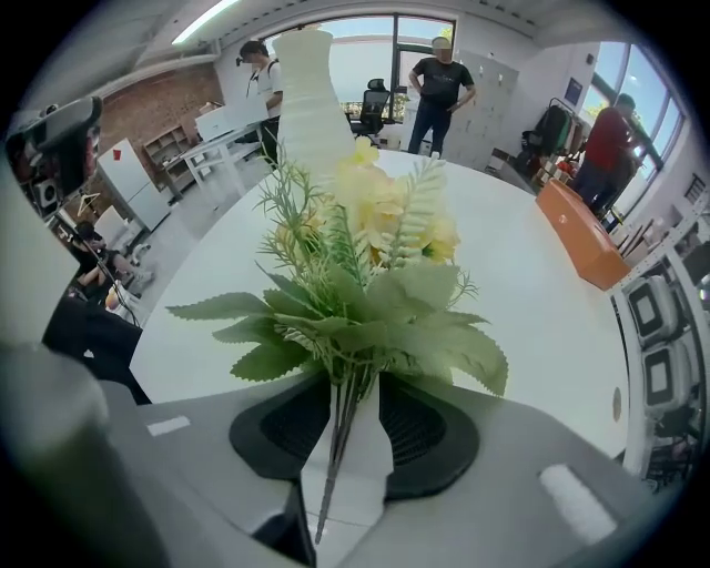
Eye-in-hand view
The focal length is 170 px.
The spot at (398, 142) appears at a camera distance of 239.6 centimeters.
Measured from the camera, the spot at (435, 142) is 153.4 centimeters away.
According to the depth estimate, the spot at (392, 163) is 29.6 centimeters from the camera.
